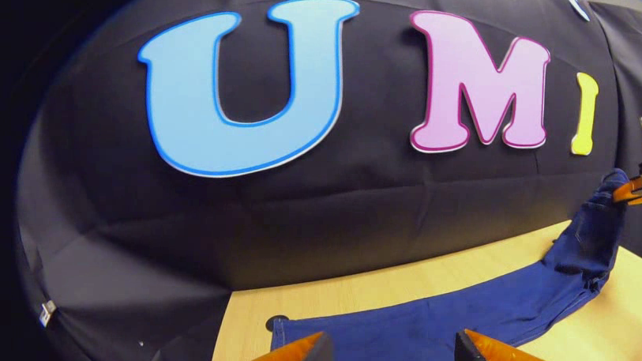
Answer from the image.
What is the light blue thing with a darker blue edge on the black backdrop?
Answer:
A large letter U
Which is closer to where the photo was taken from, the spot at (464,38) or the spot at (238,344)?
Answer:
spot at (464,38)
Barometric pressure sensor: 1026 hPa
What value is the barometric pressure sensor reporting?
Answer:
1026 hPa
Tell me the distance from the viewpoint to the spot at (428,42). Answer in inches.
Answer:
12.9
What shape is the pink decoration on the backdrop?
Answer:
It is shaped like a capital letter M.
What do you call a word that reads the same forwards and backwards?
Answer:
A word that reads the same both ways is called a palindrome.
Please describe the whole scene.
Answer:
A long piece of dark blue fabric lies across a light wooden table, with its far end lifted by an orange and black gripper. Behind the table hangs a black cloth backdrop with big, colorful letters on it. Two orange and black gripper tips show at the bottom edge of the view.
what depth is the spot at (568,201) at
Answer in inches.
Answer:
18.9
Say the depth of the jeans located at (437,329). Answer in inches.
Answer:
13.2
